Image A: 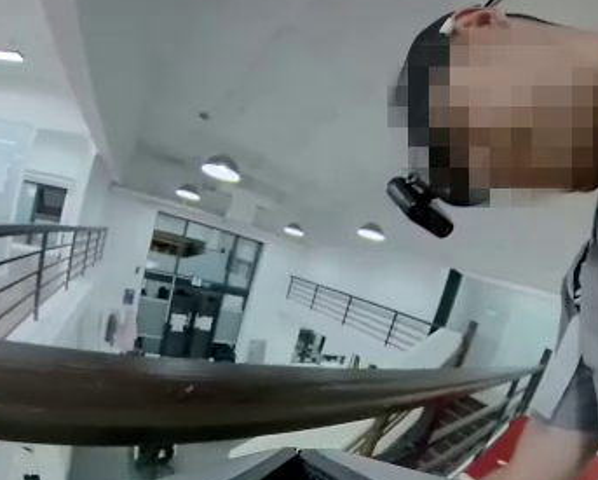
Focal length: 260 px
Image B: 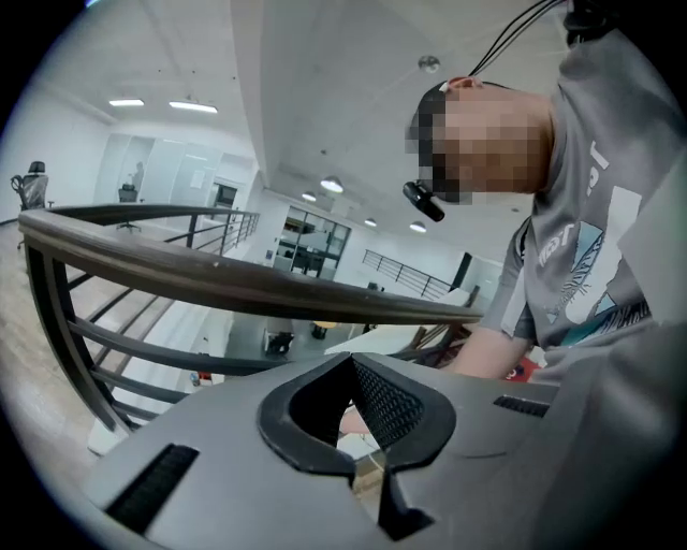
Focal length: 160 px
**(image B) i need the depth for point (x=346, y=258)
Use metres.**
approx. 9.72m

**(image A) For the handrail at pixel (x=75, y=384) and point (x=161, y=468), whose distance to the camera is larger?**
point (x=161, y=468)

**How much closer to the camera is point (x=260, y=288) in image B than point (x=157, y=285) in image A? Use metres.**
7.38m

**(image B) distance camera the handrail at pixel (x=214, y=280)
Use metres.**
approx. 0.23m

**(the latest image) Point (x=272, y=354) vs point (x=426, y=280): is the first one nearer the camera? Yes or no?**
yes

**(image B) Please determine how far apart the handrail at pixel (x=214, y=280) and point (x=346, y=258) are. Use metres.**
approx. 9.53m

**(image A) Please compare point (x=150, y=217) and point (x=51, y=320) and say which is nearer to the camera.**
point (x=51, y=320)

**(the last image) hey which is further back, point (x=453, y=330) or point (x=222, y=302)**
point (x=453, y=330)

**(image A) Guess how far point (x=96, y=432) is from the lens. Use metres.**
approx. 0.16m

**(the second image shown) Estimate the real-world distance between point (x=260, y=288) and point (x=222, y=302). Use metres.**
approx. 0.07m

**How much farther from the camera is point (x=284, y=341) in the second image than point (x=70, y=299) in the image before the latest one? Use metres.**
1.56m

